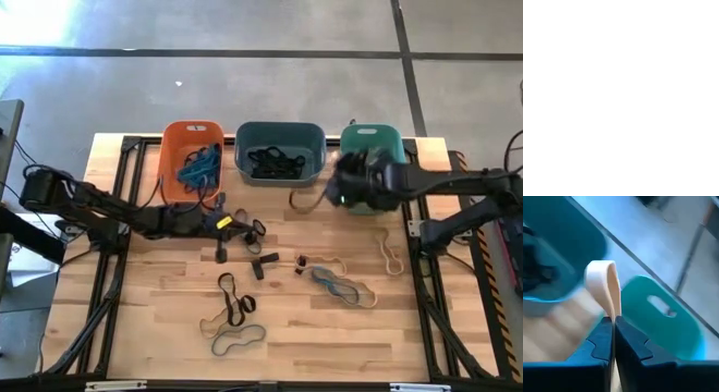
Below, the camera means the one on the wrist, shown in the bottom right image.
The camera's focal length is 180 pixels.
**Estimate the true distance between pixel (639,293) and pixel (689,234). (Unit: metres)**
2.95

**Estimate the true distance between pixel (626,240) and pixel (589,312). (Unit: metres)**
1.76

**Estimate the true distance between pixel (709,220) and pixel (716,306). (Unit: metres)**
2.14

